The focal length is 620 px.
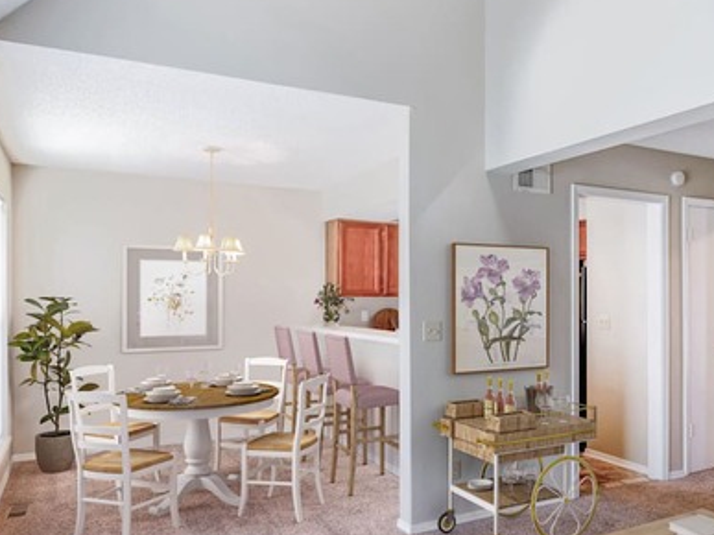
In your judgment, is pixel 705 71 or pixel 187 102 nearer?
pixel 705 71

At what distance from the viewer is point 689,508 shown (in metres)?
3.98

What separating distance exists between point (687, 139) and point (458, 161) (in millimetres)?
1793

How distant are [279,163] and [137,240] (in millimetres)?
1710

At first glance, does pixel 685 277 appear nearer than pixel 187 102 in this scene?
No

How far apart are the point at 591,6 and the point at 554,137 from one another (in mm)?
709

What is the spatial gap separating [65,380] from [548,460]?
399 cm

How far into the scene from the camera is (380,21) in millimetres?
3851

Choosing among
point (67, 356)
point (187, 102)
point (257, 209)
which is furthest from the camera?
point (257, 209)

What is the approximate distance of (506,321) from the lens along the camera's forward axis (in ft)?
13.4

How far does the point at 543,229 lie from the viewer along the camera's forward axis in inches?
167

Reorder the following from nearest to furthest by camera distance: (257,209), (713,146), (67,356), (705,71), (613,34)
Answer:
(705,71) → (613,34) → (713,146) → (67,356) → (257,209)

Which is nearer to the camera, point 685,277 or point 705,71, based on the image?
point 705,71

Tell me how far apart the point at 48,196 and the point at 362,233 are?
10.0ft

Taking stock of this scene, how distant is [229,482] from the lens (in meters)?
4.84

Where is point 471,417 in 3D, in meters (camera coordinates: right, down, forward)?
(0.72, 0.94, 3.78)

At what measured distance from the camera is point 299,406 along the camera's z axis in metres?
4.04

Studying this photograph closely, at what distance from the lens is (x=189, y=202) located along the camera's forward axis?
6.52 m

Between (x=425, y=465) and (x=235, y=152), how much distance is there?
2947mm

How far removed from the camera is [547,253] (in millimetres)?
4227

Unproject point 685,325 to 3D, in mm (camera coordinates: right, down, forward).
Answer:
(2675, 471, 4779)

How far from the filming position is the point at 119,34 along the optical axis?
324 centimetres

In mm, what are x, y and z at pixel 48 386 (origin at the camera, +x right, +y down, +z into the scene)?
(-2709, 1070, 5841)
